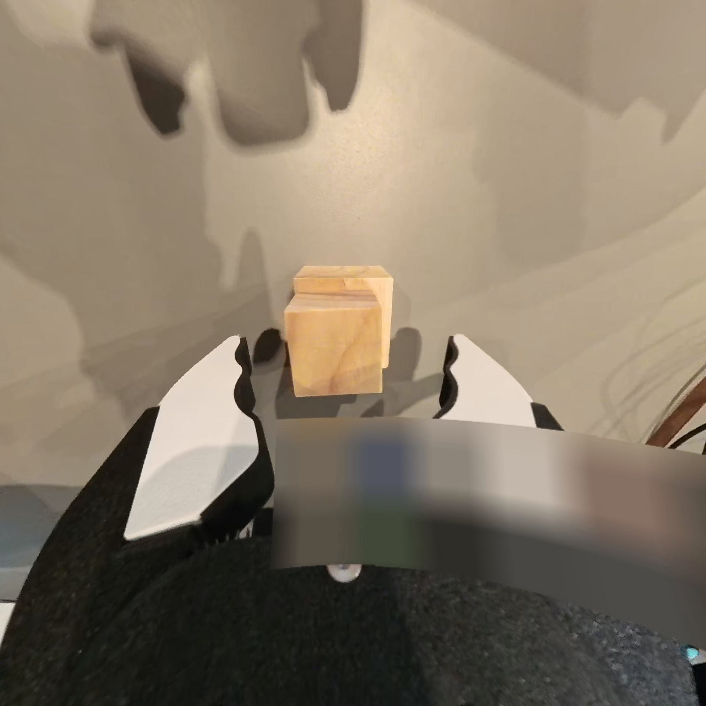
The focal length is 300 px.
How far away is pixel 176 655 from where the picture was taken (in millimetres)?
41

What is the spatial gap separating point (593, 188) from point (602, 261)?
48 millimetres

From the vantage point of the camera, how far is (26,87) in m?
0.153

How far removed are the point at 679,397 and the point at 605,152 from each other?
8.30 inches

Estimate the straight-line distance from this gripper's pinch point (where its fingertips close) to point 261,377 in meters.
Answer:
0.108

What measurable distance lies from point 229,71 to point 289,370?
17.4cm

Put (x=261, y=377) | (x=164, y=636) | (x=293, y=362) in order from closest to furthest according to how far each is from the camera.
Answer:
(x=164, y=636)
(x=293, y=362)
(x=261, y=377)

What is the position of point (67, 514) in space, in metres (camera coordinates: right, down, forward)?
(-0.058, 0.033, 0.060)

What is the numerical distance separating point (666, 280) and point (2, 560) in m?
0.618

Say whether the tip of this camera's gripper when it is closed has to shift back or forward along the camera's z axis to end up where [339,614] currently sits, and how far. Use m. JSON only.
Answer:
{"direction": "back", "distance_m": 0.100}

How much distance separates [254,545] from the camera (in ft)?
0.171

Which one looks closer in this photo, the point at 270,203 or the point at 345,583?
the point at 345,583

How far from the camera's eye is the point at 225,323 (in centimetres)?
20.7

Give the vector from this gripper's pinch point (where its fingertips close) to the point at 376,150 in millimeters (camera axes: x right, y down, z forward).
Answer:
(16, -108, 27)

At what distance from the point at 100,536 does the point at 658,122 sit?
11.92 inches

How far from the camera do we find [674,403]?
0.817ft

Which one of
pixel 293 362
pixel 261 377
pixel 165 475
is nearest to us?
pixel 165 475

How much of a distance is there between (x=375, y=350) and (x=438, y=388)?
0.128 m

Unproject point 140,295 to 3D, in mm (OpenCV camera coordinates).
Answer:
(-141, -38, 197)

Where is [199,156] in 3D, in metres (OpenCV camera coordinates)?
(-0.087, -0.112, 0.168)

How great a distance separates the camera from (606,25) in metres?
0.153

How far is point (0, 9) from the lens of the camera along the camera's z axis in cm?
14.1

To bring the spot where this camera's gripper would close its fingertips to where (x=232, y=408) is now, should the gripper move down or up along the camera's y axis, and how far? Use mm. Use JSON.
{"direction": "down", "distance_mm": 24}

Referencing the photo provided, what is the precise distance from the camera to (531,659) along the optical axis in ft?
0.131

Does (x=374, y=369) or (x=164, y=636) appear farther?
(x=374, y=369)

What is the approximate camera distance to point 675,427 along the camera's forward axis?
0.259m

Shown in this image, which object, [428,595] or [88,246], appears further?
[88,246]
